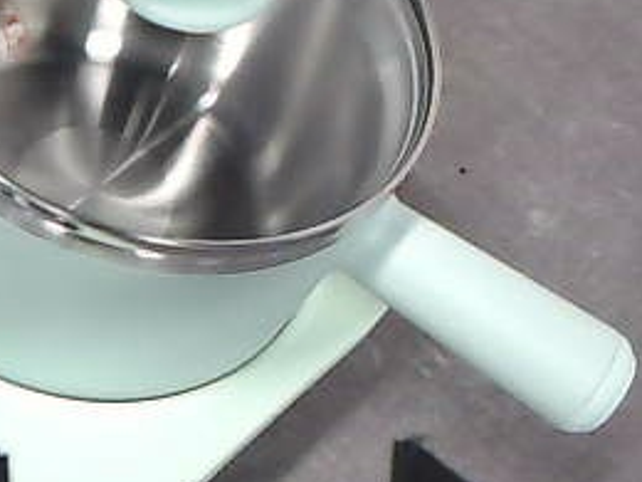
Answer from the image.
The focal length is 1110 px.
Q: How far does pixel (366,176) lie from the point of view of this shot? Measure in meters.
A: about 0.291 metres
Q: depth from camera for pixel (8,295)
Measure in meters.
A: about 0.276 metres
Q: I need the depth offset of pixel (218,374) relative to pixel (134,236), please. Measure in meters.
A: about 0.080 metres
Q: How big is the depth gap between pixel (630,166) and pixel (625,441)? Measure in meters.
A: about 0.087 metres
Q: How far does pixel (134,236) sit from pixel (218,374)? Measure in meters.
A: about 0.090 metres
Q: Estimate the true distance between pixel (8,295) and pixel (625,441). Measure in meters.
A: about 0.274 metres
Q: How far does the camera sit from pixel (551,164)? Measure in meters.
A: about 0.524 metres
